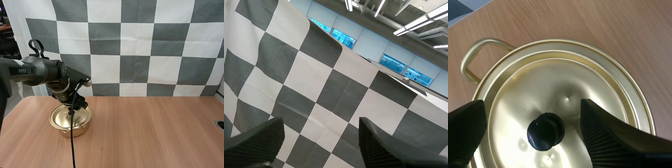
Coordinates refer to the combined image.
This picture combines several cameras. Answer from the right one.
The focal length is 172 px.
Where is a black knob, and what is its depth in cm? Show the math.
Location: (545, 131)
Endpoints: (530, 143), (561, 120)
Size in the image = sqrt((561 - 530)^2 + (143 - 120)^2) = 39 px
Real size ≈ 3.0 cm
Depth = focal length * real size / size in the image = 172 * 3.0 / 39 = 13.2 cm
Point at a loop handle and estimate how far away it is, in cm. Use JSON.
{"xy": [472, 50], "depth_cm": 27.7}
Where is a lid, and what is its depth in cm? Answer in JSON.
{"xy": [583, 85], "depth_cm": 16.5}
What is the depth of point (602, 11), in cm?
23.7
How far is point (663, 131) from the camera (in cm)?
19.3
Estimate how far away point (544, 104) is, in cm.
17.1
